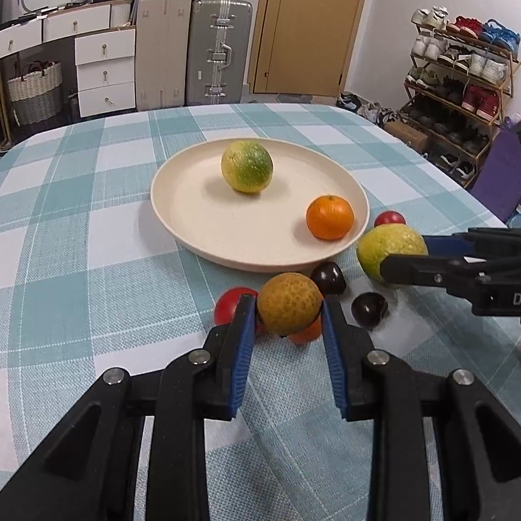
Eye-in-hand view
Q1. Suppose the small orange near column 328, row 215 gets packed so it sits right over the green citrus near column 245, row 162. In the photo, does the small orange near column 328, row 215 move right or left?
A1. left

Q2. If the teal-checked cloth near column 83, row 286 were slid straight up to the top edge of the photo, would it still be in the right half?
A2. no

